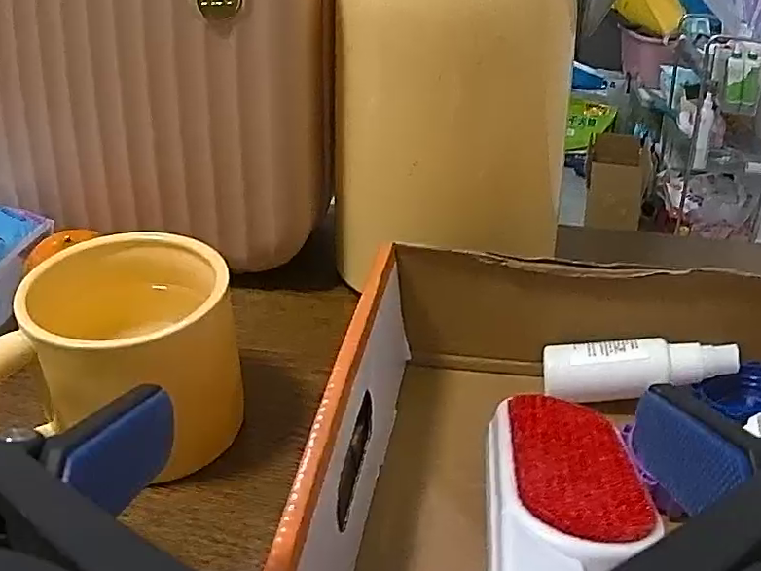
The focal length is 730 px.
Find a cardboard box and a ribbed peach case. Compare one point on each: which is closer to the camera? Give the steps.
Cardboard box: pixel (617, 158), depth ≈ 206.2 cm
Ribbed peach case: pixel (66, 83), depth ≈ 38.5 cm
Depths: 38.5 < 206.2
Answer: ribbed peach case
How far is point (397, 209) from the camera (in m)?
0.403
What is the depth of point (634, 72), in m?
2.545
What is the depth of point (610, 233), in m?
0.508
